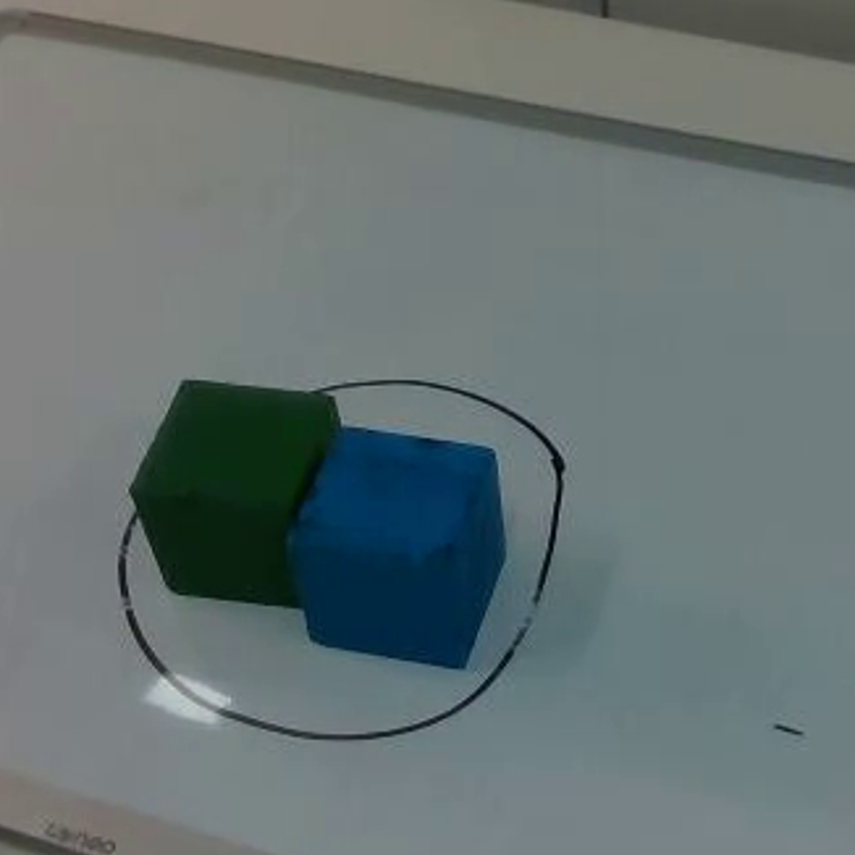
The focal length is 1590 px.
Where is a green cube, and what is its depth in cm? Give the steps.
Position in the image: (232, 489)
Opposite edges: (200, 596), (251, 390)
Size in the image = sqrt((251 - 200)^2 + (596 - 390)^2) = 212 px
True size: about 6.6 cm
Distance from the camera = focal length * true size / size in the image = 1590 * 6.6 / 212 = 49.5 cm
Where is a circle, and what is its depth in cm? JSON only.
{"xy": [344, 727], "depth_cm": 47.4}
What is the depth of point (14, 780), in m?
0.467
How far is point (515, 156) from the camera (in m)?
0.667
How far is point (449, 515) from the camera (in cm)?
45.8
